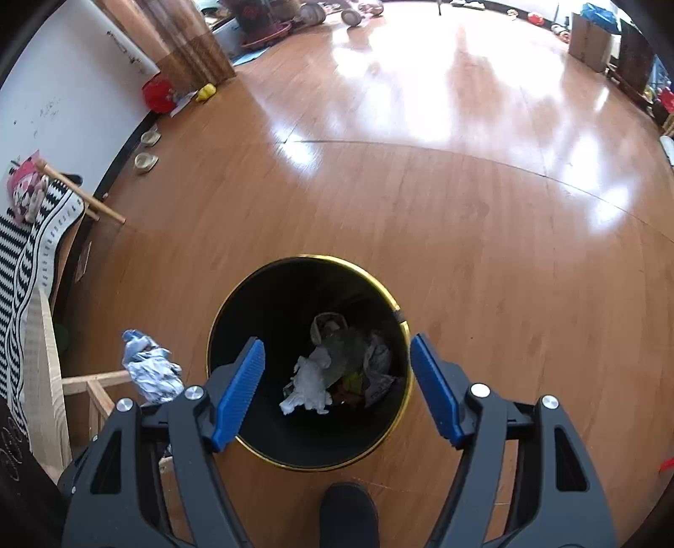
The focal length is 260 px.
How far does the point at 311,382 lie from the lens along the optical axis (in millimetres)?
393

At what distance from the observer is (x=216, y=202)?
73.9 cm

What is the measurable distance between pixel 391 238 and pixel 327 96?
0.66m

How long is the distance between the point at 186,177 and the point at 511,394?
4.044ft

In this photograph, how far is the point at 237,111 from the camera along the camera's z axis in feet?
3.10

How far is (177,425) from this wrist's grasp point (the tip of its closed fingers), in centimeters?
8.8

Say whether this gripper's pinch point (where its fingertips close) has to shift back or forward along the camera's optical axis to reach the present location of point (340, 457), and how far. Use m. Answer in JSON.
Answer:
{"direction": "forward", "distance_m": 0.101}

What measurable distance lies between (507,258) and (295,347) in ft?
1.50

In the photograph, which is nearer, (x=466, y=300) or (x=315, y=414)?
(x=315, y=414)

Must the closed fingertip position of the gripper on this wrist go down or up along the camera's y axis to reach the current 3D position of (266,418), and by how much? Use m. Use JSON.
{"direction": "down", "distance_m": 0.164}

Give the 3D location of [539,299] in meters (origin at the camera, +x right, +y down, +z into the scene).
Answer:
(0.408, 0.049, 0.405)

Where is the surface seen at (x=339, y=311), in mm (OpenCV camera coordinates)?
(2, 60, 426)

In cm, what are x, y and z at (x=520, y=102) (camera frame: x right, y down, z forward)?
(64.6, -61.4, 58.5)

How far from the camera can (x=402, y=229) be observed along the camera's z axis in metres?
0.54

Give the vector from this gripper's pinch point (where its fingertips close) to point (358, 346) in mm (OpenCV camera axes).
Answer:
(32, 80, 279)

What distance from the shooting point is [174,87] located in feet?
4.00

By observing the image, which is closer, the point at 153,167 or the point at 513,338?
the point at 513,338

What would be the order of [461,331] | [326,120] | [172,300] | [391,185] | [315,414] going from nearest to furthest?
[315,414] → [461,331] → [391,185] → [172,300] → [326,120]

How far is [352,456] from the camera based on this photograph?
20.6 centimetres

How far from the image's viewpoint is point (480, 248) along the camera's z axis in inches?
18.77

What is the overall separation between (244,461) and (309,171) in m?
0.76

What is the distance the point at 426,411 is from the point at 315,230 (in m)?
0.46

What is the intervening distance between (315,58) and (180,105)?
1091mm

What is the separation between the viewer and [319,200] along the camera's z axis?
624 mm

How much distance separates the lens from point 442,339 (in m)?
0.44

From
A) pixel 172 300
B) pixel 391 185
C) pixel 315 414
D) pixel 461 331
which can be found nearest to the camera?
pixel 315 414

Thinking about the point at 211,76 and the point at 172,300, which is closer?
the point at 172,300
